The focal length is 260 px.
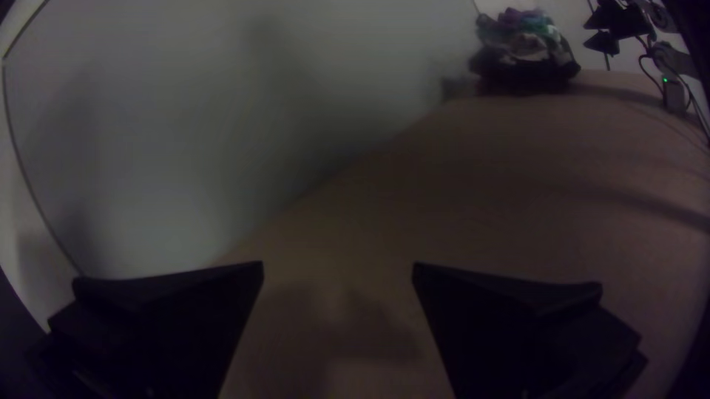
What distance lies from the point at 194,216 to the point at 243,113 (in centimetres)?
30.2

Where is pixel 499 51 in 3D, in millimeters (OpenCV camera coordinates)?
(385, -363, 432)

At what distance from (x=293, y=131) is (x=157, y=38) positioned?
487 mm

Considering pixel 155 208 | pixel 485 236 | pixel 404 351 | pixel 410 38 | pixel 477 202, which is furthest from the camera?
pixel 410 38

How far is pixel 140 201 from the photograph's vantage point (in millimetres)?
533

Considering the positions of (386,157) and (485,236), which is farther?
(386,157)

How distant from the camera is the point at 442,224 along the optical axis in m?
0.250

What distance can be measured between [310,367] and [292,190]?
56.4 centimetres

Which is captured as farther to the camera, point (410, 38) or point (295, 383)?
point (410, 38)

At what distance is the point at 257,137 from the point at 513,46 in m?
0.689

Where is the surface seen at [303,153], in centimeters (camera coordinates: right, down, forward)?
(-9.2, -14.1, 69.0)

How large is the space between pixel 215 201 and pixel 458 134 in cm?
59.2

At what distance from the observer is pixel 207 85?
1.755 ft

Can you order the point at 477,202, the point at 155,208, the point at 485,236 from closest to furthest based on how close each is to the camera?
the point at 485,236, the point at 477,202, the point at 155,208

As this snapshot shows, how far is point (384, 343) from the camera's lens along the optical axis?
0.172 meters

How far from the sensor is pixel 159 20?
42.0 cm

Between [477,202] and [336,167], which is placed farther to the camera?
[336,167]

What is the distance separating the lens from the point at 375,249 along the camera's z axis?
270mm

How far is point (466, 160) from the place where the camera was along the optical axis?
0.322 meters

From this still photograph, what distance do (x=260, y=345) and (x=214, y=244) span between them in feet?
1.670

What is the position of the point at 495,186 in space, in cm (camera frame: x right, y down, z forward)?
(18.1, -2.0, 25.2)

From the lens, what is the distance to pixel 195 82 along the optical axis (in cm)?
52.0

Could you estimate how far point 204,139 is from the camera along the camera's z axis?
0.571 metres
